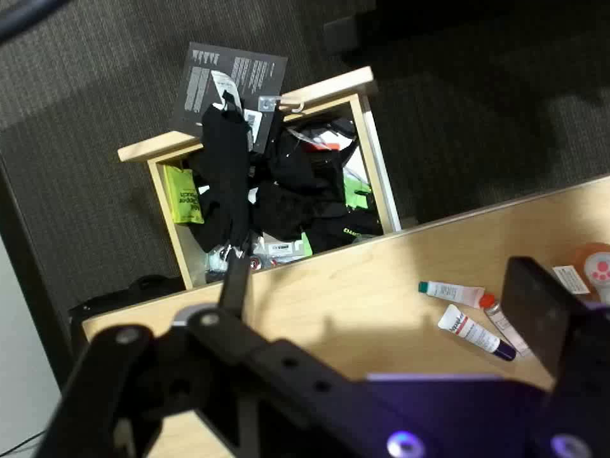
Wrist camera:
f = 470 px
(1) Camera-wise, the spot at pixel (492, 303) or the spot at pixel (101, 215), which is closer?
Solution: Between the spot at pixel (492, 303) and the spot at pixel (101, 215), the one that comes first in depth is the spot at pixel (492, 303).
(2) Can you tell me which is farther away, the spot at pixel (318, 21) or the spot at pixel (211, 418)?
Solution: Given the spot at pixel (318, 21) and the spot at pixel (211, 418), the farther one from the lens is the spot at pixel (318, 21).
(3) depth of the spot at pixel (13, 175)
Solution: By my estimate, the spot at pixel (13, 175) is 144.8 cm from the camera.
(4) Is the spot at pixel (174, 235) in front of the spot at pixel (543, 330), as seen from the camera?
Solution: nope
